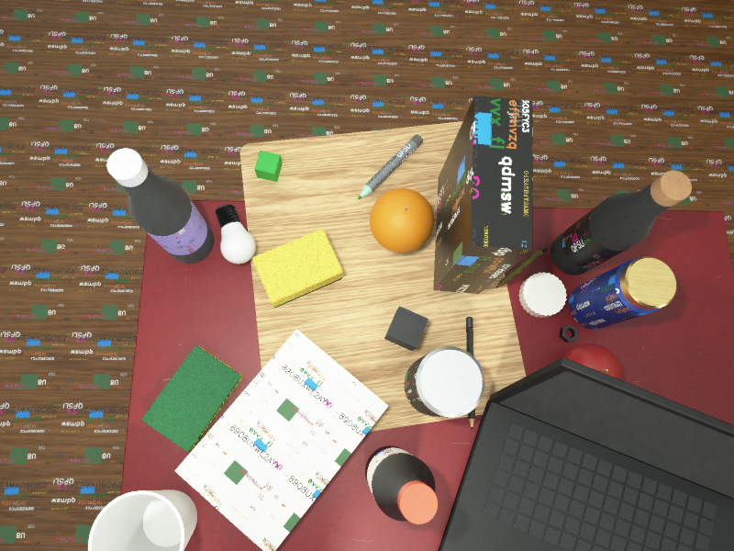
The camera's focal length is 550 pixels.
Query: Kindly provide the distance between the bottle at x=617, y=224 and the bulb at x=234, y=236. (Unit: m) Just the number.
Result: 0.437
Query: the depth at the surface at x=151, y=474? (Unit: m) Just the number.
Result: 0.640
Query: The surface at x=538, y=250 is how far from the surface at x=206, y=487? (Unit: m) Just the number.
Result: 0.503
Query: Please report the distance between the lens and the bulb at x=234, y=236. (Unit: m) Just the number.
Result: 0.669
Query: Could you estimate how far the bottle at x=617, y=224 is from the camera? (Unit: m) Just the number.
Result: 0.581
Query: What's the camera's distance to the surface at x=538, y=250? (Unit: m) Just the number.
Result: 0.727
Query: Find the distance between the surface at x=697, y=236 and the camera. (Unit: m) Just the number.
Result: 0.753
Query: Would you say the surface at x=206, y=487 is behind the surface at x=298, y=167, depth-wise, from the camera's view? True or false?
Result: false
